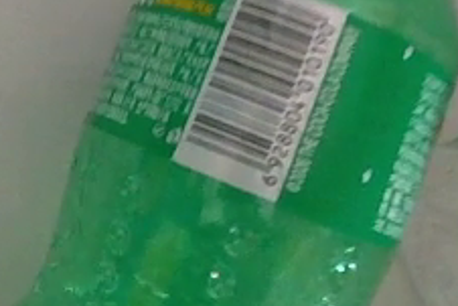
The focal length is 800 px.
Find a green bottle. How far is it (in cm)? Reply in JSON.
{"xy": [246, 175], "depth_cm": 11.8}
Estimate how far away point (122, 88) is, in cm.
13.1
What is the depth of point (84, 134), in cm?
13.7
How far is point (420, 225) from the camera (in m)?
0.166
